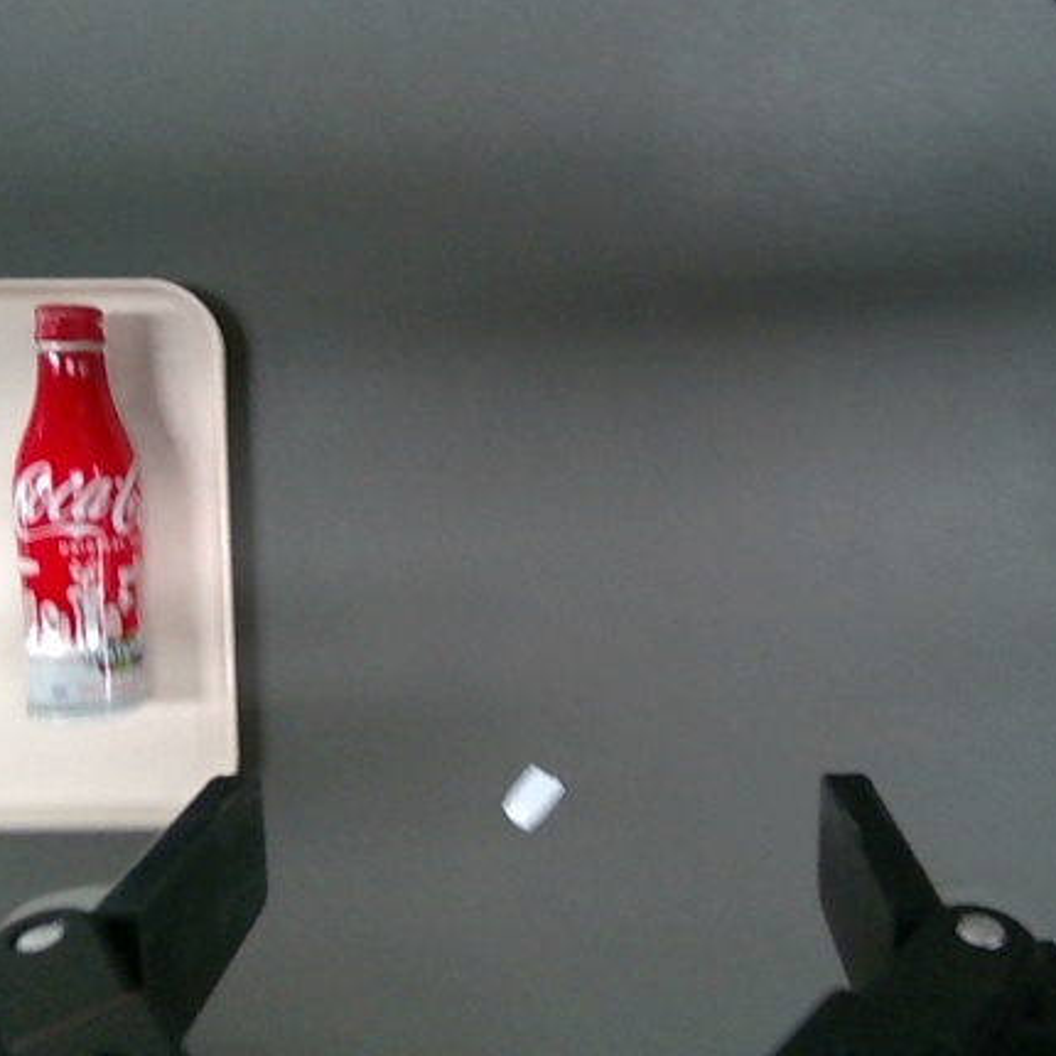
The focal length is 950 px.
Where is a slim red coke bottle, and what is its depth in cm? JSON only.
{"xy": [74, 492], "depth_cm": 42.3}
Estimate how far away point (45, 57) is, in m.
0.452
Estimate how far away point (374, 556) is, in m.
0.470
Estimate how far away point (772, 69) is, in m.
0.464
